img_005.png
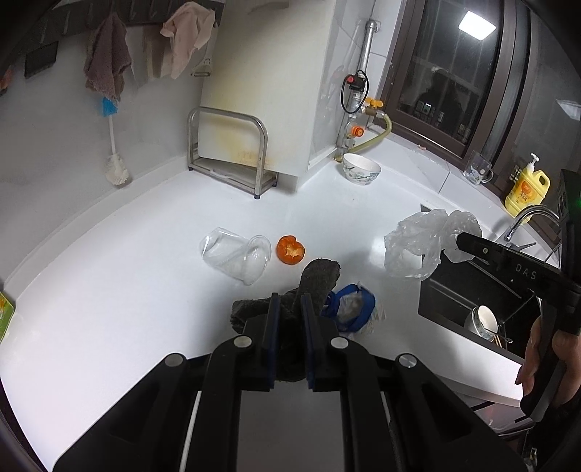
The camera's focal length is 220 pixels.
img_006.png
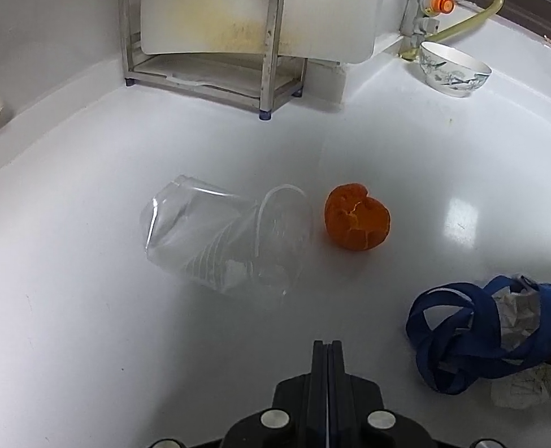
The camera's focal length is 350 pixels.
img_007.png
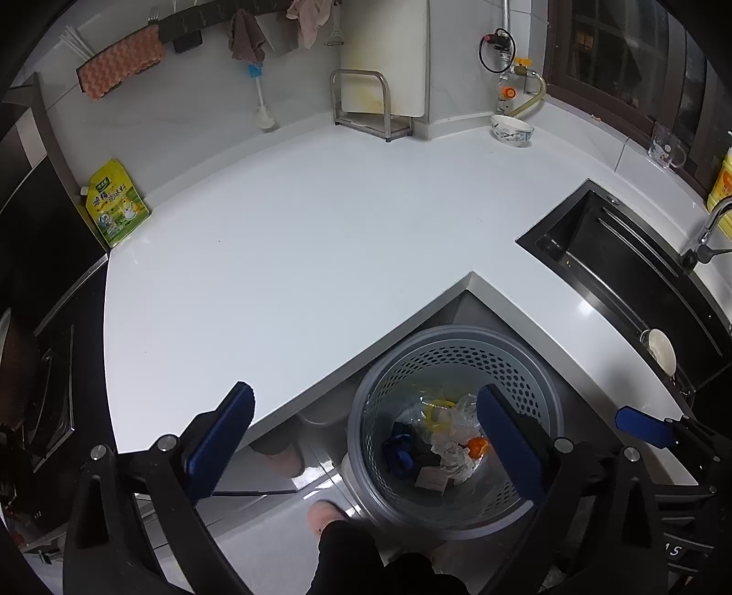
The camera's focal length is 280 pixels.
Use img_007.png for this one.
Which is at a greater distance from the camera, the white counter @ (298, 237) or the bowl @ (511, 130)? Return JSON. {"answer": "bowl"}
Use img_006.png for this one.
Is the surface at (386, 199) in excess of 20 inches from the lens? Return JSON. {"answer": false}
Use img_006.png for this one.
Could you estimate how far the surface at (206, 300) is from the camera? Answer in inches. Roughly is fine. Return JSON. {"answer_in": 8}
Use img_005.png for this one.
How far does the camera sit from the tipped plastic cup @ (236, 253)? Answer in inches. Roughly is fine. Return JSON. {"answer_in": 13}
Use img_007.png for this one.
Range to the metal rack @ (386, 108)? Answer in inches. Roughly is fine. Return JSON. {"answer_in": 19}
